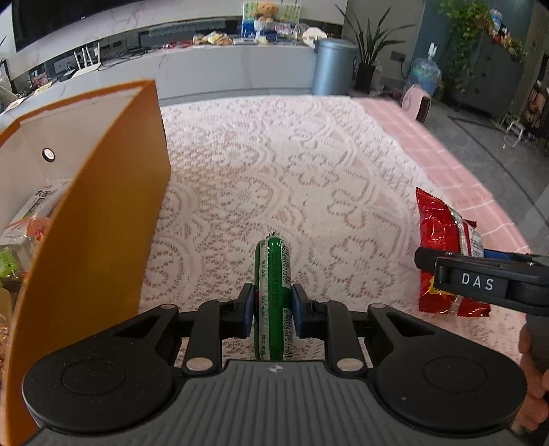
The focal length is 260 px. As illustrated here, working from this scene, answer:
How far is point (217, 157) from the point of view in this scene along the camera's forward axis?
0.987 feet

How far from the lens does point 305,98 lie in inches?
17.51

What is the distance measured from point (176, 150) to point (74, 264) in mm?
246

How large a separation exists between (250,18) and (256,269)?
174.9 cm

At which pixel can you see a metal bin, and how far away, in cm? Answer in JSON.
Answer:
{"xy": [333, 65], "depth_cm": 125.1}

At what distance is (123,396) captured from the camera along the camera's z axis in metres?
0.042

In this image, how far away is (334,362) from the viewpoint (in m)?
0.062

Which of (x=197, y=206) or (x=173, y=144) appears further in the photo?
(x=173, y=144)

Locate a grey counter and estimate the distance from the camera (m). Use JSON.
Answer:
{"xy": [223, 69], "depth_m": 1.294}

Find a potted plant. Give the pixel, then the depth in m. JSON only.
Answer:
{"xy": [371, 51], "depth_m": 1.436}

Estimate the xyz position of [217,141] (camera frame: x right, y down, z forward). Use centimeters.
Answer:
(-7.7, -11.8, 32.4)

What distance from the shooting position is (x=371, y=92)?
165.4 cm

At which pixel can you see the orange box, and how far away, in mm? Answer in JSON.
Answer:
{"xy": [113, 206], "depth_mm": 140}

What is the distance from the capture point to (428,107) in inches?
51.36

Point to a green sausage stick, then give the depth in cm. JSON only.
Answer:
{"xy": [273, 274], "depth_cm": 14.6}

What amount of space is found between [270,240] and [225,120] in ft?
0.907

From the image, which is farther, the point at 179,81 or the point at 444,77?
the point at 444,77

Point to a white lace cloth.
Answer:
(292,165)

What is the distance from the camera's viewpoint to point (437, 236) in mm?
188

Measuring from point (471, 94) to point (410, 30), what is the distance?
0.935 metres

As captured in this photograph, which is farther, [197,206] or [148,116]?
[197,206]

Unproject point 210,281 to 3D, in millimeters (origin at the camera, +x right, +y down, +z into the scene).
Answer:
(-52, 41, 198)

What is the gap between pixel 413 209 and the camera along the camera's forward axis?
271 mm
